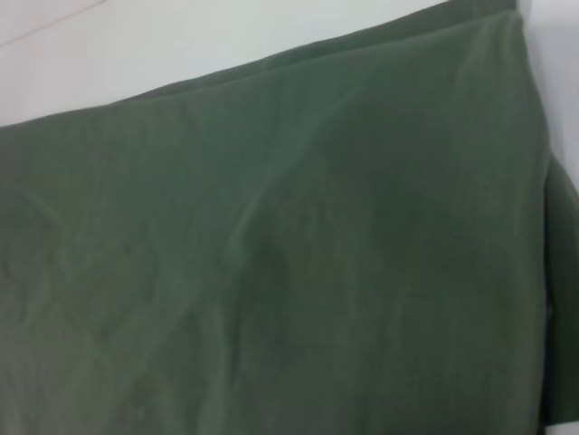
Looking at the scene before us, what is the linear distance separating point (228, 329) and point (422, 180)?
0.379 feet

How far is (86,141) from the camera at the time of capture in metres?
0.38

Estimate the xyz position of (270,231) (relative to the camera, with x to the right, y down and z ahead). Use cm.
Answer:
(-1.2, 0.6, 27.3)

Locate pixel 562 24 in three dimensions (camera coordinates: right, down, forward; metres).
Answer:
(0.112, -0.082, 0.232)

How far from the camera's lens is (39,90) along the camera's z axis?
43.9cm

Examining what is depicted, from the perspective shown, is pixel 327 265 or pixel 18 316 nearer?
pixel 327 265

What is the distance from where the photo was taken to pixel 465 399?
200 mm

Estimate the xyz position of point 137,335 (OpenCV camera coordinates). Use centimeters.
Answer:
(-8.5, 6.2, 29.6)

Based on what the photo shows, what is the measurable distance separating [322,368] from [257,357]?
0.04 meters

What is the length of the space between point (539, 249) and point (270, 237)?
122 millimetres

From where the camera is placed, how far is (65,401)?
1.014 ft

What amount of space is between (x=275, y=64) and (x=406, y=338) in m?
0.17

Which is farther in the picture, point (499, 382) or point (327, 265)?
point (327, 265)

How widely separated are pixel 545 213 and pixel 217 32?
0.23 m

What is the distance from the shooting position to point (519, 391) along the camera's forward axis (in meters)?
0.19

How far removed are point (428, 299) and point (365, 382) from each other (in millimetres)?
41

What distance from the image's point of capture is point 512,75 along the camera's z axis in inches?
9.27

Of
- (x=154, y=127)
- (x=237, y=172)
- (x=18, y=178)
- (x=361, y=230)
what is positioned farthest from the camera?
(x=18, y=178)

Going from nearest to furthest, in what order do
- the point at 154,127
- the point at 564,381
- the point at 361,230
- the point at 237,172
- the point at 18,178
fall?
the point at 564,381 → the point at 361,230 → the point at 237,172 → the point at 154,127 → the point at 18,178

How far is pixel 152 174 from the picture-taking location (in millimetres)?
334

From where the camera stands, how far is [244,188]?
292mm

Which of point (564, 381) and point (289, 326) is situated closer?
point (564, 381)

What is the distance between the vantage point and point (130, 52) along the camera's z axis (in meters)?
0.39
